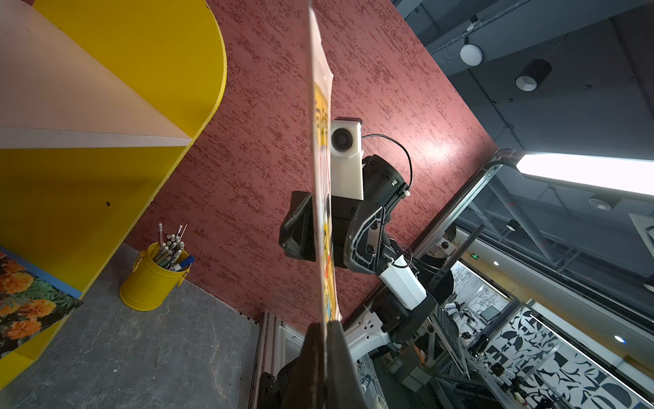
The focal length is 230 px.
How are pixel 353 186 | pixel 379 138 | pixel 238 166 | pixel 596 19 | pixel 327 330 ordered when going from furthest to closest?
pixel 596 19 → pixel 379 138 → pixel 238 166 → pixel 353 186 → pixel 327 330

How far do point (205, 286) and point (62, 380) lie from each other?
0.399 metres

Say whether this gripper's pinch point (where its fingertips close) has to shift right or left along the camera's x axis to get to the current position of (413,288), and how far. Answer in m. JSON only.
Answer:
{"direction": "right", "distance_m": 0.171}

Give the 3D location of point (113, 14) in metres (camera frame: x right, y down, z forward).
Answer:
(-0.239, -0.200, 0.261)

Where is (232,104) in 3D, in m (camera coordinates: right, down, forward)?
(-0.252, -0.251, 0.627)

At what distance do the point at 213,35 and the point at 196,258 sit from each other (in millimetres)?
626

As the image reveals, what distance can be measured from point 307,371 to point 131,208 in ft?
1.157

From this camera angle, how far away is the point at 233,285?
0.761 metres

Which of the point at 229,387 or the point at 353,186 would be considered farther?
the point at 229,387

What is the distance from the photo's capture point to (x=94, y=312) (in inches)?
17.57

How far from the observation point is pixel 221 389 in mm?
505

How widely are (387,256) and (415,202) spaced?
515mm

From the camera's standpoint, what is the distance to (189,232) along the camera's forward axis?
0.695 metres

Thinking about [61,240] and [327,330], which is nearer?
[327,330]

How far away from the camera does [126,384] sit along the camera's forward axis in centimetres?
40.0

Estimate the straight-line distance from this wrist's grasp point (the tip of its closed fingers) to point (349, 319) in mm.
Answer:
854

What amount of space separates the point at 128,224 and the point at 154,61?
20.1 centimetres

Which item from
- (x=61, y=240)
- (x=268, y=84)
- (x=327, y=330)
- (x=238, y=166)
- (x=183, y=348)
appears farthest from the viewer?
(x=238, y=166)

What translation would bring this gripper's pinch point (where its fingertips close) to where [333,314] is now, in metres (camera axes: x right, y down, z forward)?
(0.004, -0.004, 0.007)

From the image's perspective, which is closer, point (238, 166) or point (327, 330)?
point (327, 330)

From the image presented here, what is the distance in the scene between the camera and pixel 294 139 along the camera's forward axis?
2.220ft

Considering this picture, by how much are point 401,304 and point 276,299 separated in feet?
1.555

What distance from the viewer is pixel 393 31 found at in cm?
64.4

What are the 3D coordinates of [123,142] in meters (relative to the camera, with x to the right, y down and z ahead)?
(-0.161, -0.045, 0.184)

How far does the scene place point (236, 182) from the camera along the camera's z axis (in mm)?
681

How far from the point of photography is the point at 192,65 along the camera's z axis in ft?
0.919

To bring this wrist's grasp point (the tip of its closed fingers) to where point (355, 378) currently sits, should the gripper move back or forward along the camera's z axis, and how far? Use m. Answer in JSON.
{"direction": "back", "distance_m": 0.030}
